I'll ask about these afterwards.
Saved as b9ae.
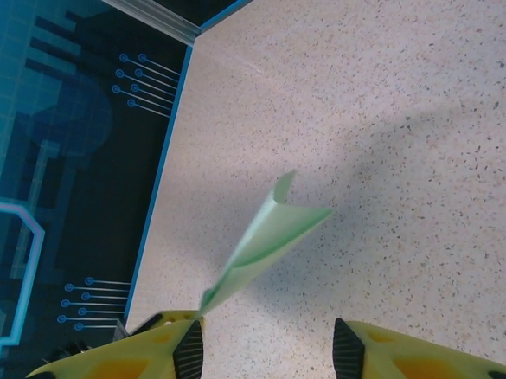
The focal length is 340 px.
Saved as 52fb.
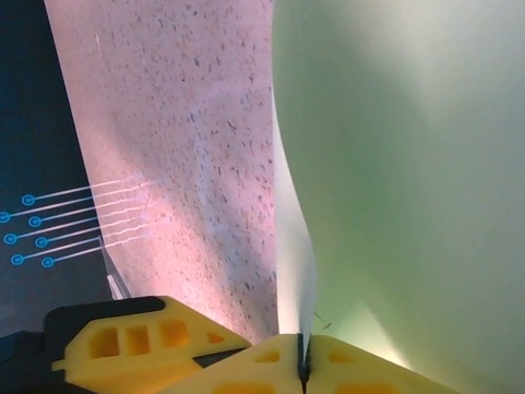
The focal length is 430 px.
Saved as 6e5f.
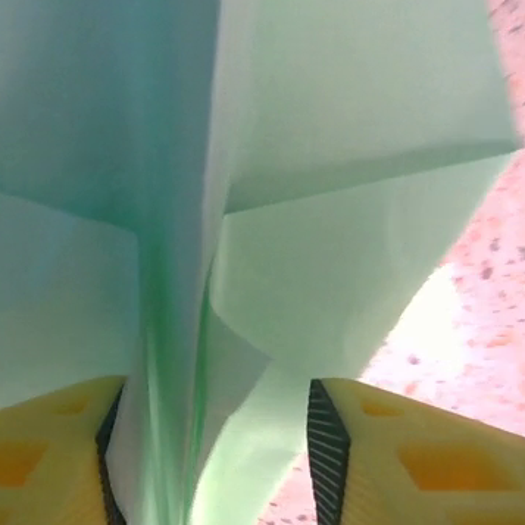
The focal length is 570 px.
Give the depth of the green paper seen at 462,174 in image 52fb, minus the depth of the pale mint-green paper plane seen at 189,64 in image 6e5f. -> -0.042 m
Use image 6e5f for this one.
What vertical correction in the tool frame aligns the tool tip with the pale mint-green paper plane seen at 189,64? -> 0.045 m up
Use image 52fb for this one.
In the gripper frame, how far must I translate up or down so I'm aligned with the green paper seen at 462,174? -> 0.045 m up
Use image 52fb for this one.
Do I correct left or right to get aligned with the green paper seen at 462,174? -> Right
